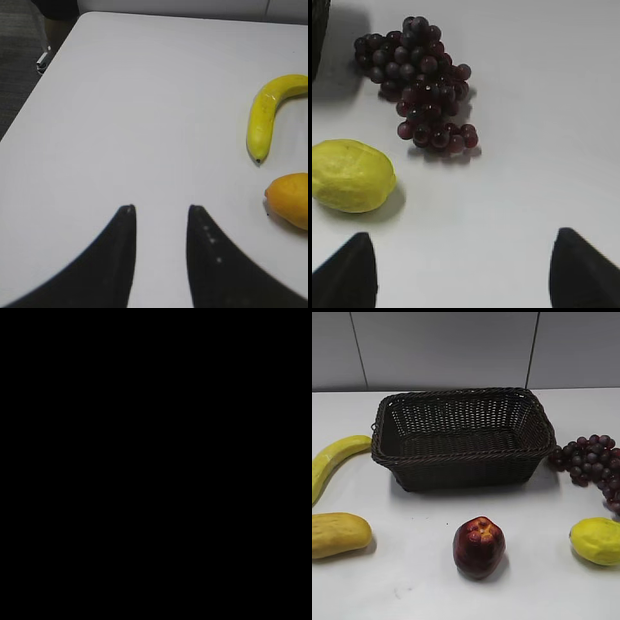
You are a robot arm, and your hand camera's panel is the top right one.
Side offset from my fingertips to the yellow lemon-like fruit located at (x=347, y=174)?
Left 9.9 centimetres
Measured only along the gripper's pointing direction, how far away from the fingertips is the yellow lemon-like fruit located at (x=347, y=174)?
22.2 centimetres
